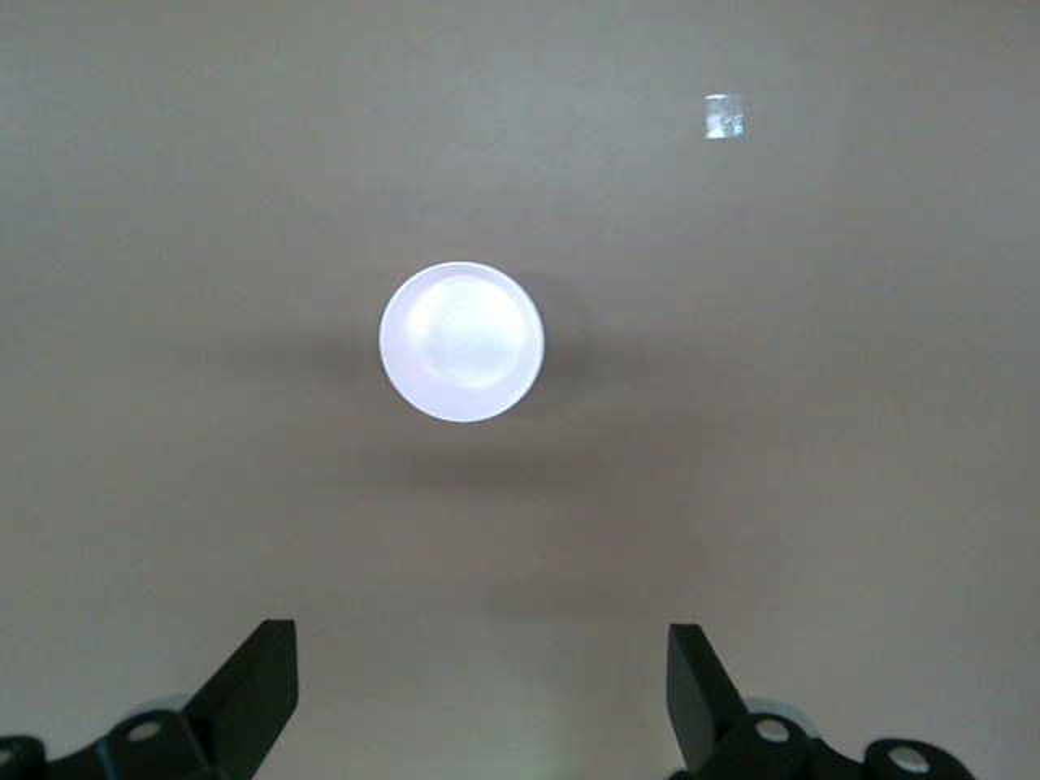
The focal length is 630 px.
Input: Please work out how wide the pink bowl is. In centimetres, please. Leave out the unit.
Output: 12.4
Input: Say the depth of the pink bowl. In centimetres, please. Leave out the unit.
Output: 50.7
